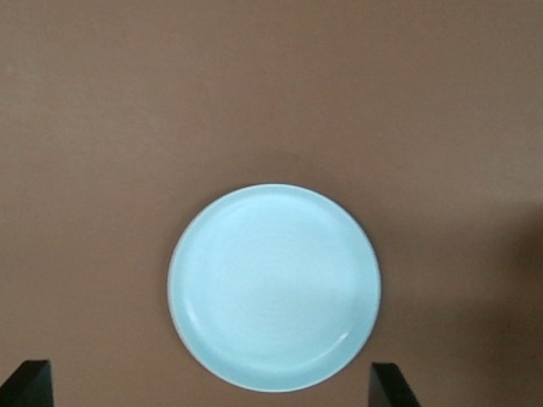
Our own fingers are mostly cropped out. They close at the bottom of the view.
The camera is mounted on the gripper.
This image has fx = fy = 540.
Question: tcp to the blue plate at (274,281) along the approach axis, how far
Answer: Still 0.323 meters.

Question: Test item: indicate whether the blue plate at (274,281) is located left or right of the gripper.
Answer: Right, I think.

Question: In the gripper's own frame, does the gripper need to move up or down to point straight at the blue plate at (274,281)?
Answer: You'd move down.

